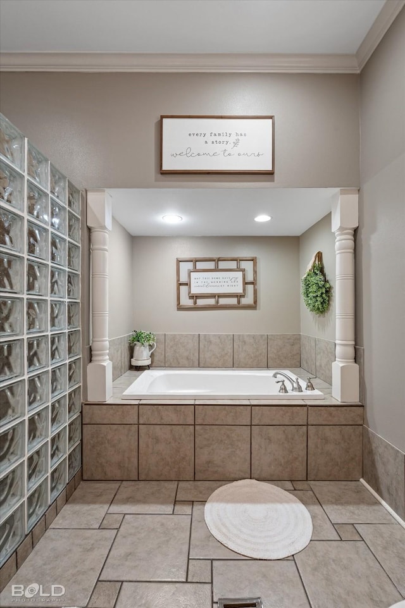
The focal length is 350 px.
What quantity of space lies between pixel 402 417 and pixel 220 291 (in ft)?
6.94

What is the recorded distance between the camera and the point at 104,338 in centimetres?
234

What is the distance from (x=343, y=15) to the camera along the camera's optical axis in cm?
194

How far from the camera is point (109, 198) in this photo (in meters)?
2.38

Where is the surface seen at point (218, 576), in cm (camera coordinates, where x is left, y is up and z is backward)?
(-7, -113, -148)

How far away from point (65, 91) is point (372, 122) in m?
1.93

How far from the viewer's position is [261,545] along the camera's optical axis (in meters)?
1.66

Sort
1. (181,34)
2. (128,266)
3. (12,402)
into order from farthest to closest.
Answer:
(128,266), (181,34), (12,402)

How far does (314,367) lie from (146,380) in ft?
4.82

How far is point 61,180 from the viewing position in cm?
201

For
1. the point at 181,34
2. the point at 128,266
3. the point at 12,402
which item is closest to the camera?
the point at 12,402

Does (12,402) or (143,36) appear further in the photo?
(143,36)

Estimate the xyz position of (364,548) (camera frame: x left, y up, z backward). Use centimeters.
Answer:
(-75, -113, -164)

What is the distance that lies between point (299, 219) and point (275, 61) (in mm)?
1182

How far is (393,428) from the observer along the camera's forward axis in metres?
1.90

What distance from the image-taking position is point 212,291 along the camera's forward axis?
143 inches

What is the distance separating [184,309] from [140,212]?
1.18 metres

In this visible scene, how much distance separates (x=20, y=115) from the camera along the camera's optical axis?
228 cm

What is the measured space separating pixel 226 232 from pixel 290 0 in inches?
73.4

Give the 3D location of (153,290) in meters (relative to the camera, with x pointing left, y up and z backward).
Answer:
(0.50, 0.14, -3.65)

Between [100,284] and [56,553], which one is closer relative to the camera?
[56,553]

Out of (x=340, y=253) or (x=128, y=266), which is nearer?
(x=340, y=253)

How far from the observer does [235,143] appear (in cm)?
227
